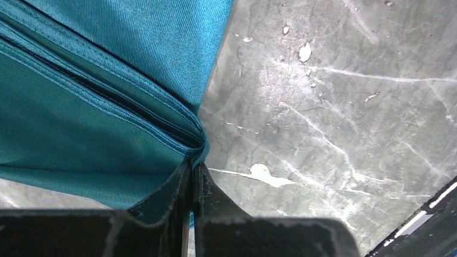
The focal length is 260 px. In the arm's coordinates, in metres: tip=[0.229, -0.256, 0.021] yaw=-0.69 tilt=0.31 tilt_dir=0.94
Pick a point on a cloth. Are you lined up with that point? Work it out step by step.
Cloth: pixel (83, 64)
Spot straight below the gripper: (195, 152)
Offset right in the image ~ -0.056 m
Offset up in the image ~ 0.055 m
Image right, in the arm's axes = (cos(yaw), sin(yaw)) = (cos(-0.69), sin(-0.69)) = (0.771, -0.637)
Image up, in the arm's axes = (-sin(yaw), cos(yaw)) = (0.637, 0.771)
Move = offset right * image right + offset up * image up = -0.056 * (0.771, -0.637) + 0.055 * (0.637, 0.771) = (-0.008, 0.078) m
Goal = tip + move = (0.229, -0.256) + (-0.008, 0.078) = (0.221, -0.178) m
Length of the move = sqrt((-0.008)**2 + 0.078**2) = 0.078 m
Lined up (within 0.02 m)? 0.078 >= 0.02, so no
